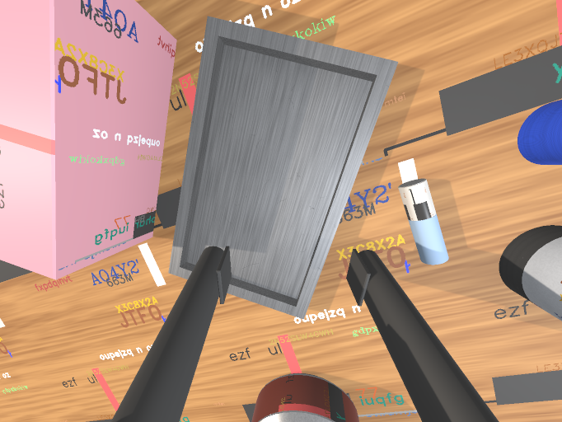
How far is the spot at 217,318 from the box at 71,126?
Answer: 15.2 cm
How far is the battery at 423,222 from the can at 304,410?
Answer: 14.5 cm
How far is the tray at 273,157 from the spot at 126,57?
Answer: 8.7 cm
